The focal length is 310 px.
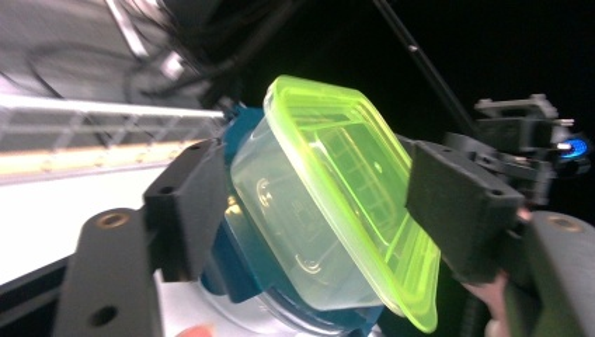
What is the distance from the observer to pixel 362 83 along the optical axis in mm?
1260

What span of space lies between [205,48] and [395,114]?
2.951 ft

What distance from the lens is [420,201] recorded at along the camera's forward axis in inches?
3.98

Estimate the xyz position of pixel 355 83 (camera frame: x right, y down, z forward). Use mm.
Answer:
(242, -355, 1269)

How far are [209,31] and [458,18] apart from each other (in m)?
1.014

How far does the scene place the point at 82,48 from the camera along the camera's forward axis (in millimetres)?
1175

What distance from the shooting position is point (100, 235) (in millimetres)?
65

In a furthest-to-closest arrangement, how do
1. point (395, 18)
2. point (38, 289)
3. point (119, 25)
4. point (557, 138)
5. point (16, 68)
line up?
1. point (119, 25)
2. point (395, 18)
3. point (16, 68)
4. point (557, 138)
5. point (38, 289)

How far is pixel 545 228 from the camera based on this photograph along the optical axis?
0.210 ft

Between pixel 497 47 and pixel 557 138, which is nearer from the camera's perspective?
pixel 557 138

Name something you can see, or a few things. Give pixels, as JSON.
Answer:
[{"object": "box", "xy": [330, 204]}]

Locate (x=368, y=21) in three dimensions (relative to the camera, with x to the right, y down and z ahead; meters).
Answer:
(0.279, -0.581, 1.200)

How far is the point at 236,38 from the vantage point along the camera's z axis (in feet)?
4.360

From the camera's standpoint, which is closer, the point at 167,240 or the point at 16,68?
the point at 167,240

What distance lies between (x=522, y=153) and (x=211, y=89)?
126.6cm

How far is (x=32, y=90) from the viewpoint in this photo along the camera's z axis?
3.134 ft

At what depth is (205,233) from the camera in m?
0.089

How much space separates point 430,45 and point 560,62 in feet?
1.339
